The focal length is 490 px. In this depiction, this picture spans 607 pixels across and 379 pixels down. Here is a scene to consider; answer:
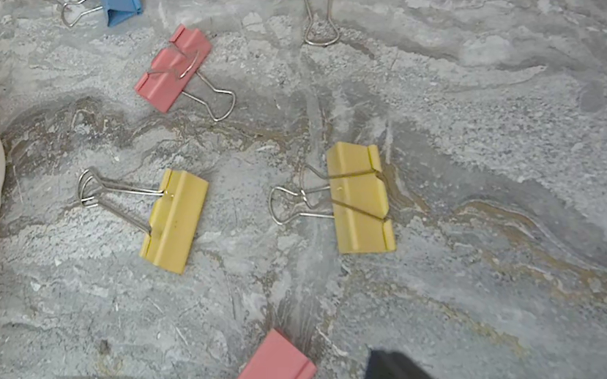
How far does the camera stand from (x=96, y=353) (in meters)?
0.277

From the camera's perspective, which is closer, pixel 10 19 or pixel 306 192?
pixel 306 192

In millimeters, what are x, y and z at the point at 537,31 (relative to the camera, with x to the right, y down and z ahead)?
(118, -81, 304)

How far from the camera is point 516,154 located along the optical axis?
11.57 inches

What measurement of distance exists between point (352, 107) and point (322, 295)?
9.8 centimetres

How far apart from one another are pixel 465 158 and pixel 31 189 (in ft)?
0.833

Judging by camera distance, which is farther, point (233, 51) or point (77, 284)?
point (233, 51)

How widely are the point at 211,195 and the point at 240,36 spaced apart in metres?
0.097

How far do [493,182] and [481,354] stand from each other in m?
0.076

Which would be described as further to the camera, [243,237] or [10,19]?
[10,19]

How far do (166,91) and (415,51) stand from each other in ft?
0.472

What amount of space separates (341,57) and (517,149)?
0.314 ft

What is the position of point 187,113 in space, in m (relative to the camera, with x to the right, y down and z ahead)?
(-0.071, -0.043, 0.300)

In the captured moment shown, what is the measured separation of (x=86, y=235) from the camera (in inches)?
11.33

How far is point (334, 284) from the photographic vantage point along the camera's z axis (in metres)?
0.284

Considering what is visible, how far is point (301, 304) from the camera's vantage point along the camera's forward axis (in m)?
0.282

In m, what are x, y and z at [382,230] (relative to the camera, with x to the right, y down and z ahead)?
(0.035, 0.018, 0.280)

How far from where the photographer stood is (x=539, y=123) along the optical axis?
29.6 cm

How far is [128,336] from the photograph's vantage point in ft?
0.915

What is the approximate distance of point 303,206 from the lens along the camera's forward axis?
0.290 m

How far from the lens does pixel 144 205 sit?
29.1 centimetres
